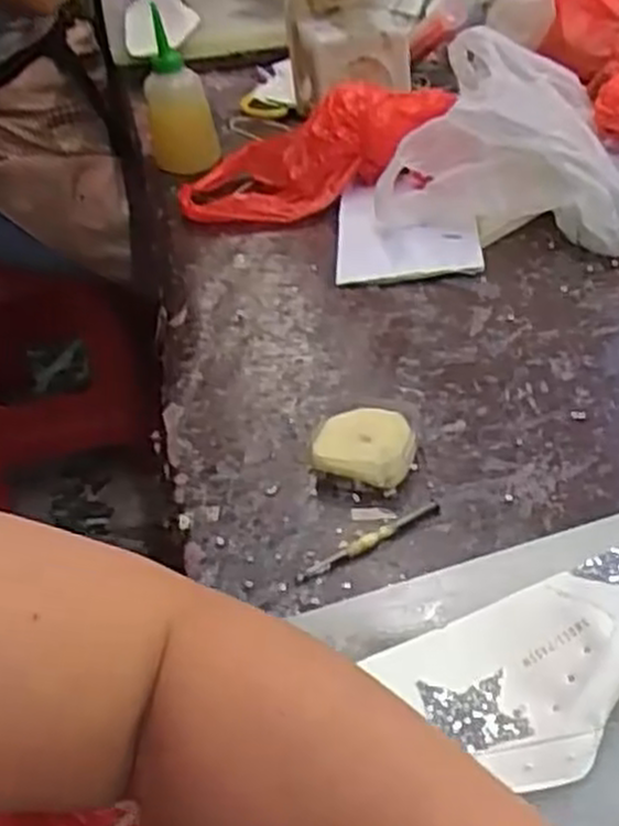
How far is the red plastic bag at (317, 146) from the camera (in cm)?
86.3
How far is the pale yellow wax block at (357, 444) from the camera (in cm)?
57.2
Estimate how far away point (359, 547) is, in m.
0.518
